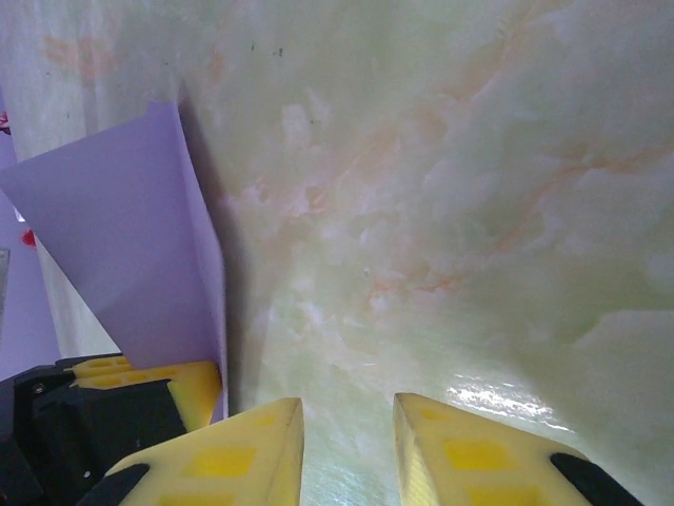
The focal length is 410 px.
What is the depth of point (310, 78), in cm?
13.1
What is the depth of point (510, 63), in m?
0.087
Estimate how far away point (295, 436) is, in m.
0.084
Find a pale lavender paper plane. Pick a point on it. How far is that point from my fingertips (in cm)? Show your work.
Where the fingertips would meet: at (347, 414), depth: about 9.3 cm
Pale lavender paper plane: at (111, 200), depth: about 18.2 cm
Forward = object depth - fingertip depth = 18.2 - 9.3 = 8.9 cm
Right of the fingertips: about -10.4 cm
Down from the fingertips: about -6.0 cm
Straight-line distance = sqrt(forward^2 + right^2 + down^2) = sqrt(8.9^2 + (-10.4)^2 + (-6.0)^2) = 14.9 cm
